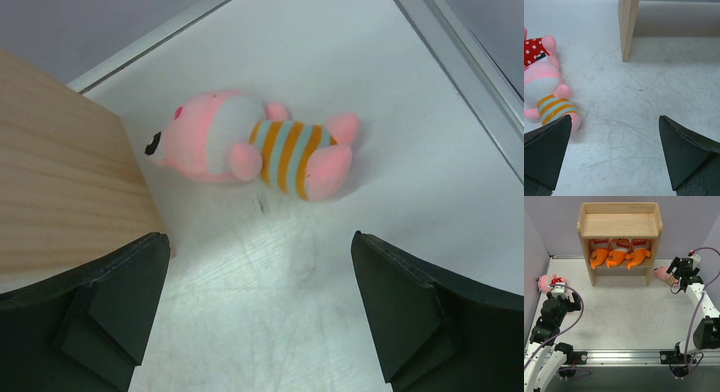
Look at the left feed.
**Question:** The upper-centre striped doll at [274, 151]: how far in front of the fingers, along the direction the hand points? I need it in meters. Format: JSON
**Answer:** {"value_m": 0.130}

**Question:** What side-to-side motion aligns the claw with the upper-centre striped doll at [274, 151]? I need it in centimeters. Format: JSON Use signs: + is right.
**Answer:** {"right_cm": 1.6}

